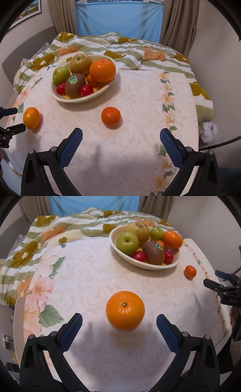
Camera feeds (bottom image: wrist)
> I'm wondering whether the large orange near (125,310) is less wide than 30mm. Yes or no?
no
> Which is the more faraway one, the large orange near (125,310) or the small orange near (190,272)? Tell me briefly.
The small orange, by depth.
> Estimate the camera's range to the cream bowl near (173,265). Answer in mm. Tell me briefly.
Looks like 176mm.
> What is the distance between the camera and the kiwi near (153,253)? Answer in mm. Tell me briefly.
Its depth is about 182mm.
